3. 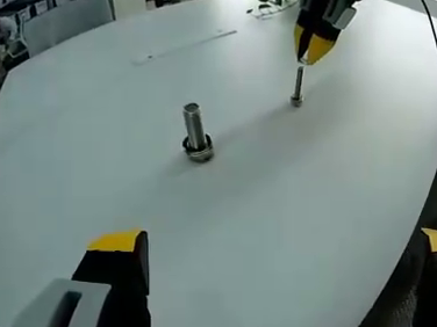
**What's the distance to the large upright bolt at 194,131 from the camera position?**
The distance between the lens and the large upright bolt at 194,131 is 26.5 cm.

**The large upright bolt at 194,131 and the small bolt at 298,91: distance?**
The actual distance between the large upright bolt at 194,131 and the small bolt at 298,91 is close to 17.6 cm.

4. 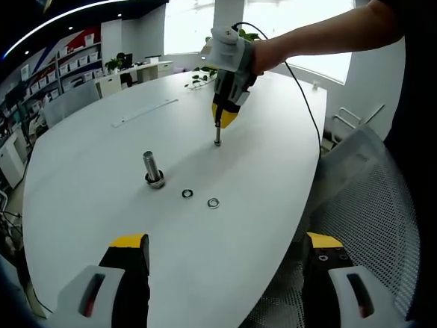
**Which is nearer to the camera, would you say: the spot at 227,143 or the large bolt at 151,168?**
Weighing the spot at 227,143 against the large bolt at 151,168 for camera distance, the nearer is the large bolt at 151,168.

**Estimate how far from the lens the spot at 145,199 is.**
The distance from the camera to the spot at 145,199 is 24.9 cm.

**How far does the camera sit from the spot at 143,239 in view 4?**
The spot at 143,239 in view 4 has a depth from the camera of 9.2 cm.

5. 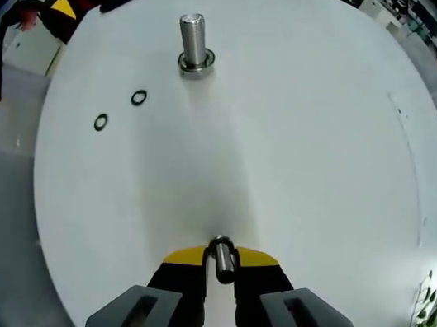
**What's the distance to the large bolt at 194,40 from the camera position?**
Measured from the camera, the large bolt at 194,40 is 11.8 cm away.

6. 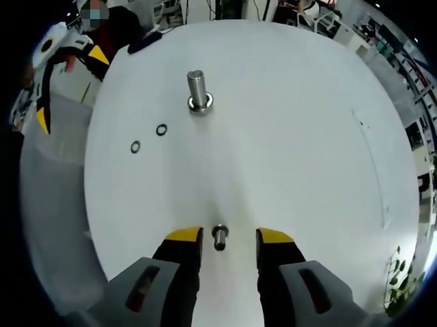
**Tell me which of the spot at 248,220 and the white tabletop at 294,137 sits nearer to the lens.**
Between the spot at 248,220 and the white tabletop at 294,137, the one more in the foreground is the spot at 248,220.

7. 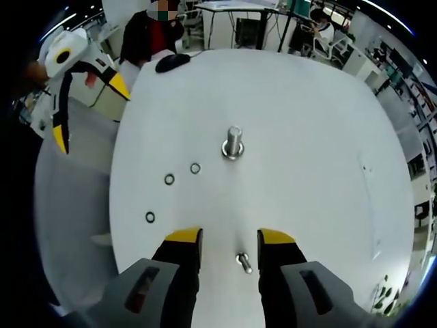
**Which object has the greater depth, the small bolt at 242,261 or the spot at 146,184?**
Measured from the camera, the farther of the small bolt at 242,261 and the spot at 146,184 is the spot at 146,184.

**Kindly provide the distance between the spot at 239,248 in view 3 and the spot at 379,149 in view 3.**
The distance separating the spot at 239,248 in view 3 and the spot at 379,149 in view 3 is roughly 22.3 cm.

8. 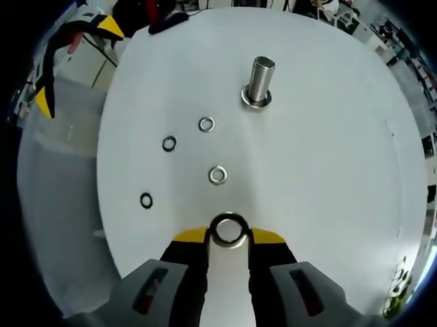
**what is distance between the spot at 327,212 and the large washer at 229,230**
The spot at 327,212 and the large washer at 229,230 are 12.1 cm apart.

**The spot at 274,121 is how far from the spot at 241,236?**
The 3D distance between the spot at 241,236 and the spot at 274,121 comes to 13.1 cm.

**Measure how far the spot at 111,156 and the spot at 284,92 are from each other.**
Going straight from the spot at 111,156 to the spot at 284,92 covers 26.0 cm.

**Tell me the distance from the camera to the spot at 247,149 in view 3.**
Seen from the camera, the spot at 247,149 in view 3 lies at a depth of 29.9 cm.

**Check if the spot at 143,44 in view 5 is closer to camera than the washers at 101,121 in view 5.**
nope

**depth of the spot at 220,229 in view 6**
From the lens, the spot at 220,229 in view 6 is about 15.5 cm away.

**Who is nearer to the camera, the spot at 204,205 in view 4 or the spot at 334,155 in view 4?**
Of the spot at 334,155 in view 4 and the spot at 204,205 in view 4, the one nearer the lens is the spot at 204,205 in view 4.

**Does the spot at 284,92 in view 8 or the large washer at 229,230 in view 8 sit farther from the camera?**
As for the spot at 284,92 in view 8 and the large washer at 229,230 in view 8, the farther away is the spot at 284,92 in view 8.

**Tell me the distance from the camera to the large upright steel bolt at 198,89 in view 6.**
The estimated depth of the large upright steel bolt at 198,89 in view 6 from the camera is 15.1 cm.

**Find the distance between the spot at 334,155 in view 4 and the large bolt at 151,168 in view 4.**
Between the spot at 334,155 in view 4 and the large bolt at 151,168 in view 4, the distance is 39.9 cm.

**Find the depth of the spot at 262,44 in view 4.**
Measured from the camera, the spot at 262,44 in view 4 is 21.4 cm away.

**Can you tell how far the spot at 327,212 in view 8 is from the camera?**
The distance between the lens and the spot at 327,212 in view 8 is 13.8 cm.

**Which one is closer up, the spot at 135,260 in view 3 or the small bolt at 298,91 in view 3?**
Out of the spot at 135,260 in view 3 and the small bolt at 298,91 in view 3, closest to the camera is the spot at 135,260 in view 3.

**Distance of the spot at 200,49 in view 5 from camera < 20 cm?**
yep

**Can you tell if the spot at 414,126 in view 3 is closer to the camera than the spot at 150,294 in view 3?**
nope

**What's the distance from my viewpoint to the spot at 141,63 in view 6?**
The picture puts the spot at 141,63 in view 6 at a depth of 23.8 cm.

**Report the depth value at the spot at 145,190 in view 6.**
Looking through the camera, the spot at 145,190 in view 6 is about 17.2 cm away.

